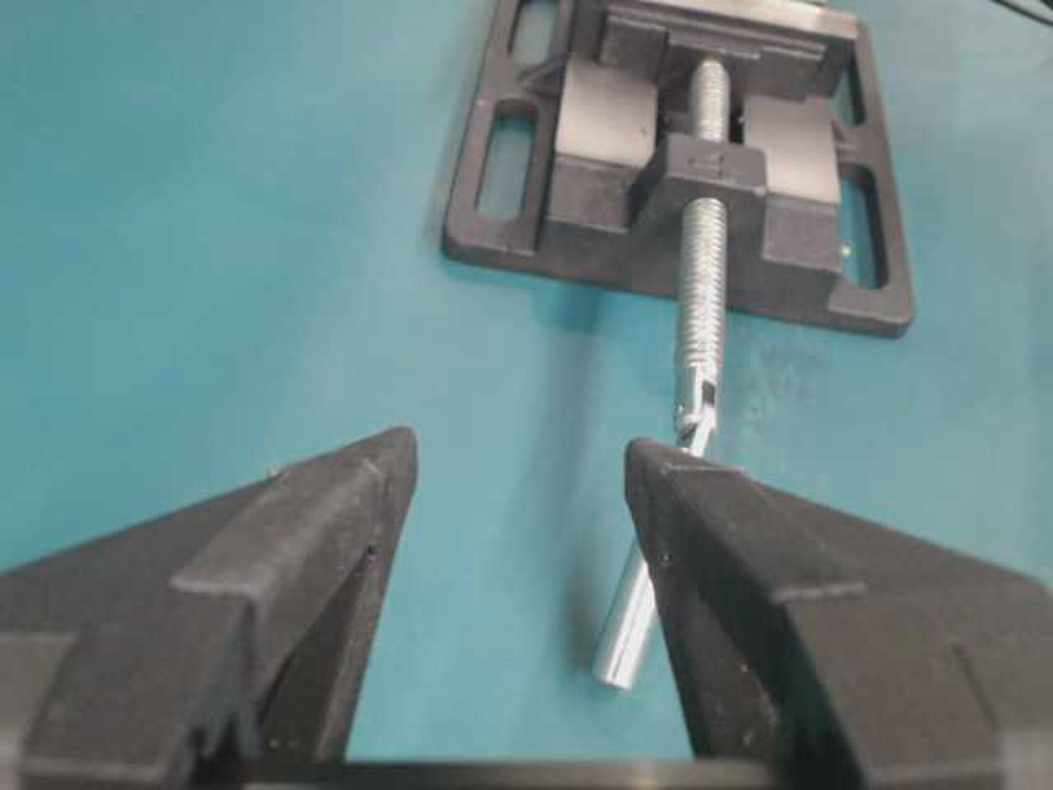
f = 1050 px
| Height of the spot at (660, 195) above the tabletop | 4 centimeters |
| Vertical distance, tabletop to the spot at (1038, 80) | 0 centimeters |
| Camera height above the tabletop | 25 centimeters |
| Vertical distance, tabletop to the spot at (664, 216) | 3 centimeters |
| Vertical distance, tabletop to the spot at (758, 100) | 3 centimeters |
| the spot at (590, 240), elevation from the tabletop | 2 centimeters |
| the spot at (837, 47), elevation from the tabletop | 5 centimeters |
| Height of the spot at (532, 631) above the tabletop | 0 centimeters |
